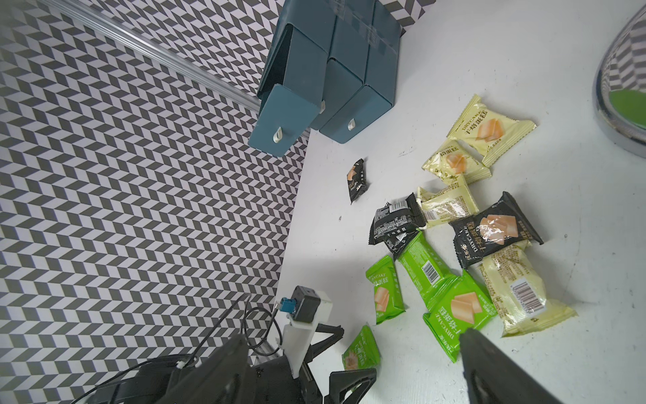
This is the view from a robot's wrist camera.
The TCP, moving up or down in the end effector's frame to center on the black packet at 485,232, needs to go 1.2 in down.
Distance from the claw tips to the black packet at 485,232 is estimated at 7.6 in.
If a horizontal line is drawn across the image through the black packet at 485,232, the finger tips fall below it.
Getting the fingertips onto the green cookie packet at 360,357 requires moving 1.1 in right, 9.8 in down and 5.9 in forward.
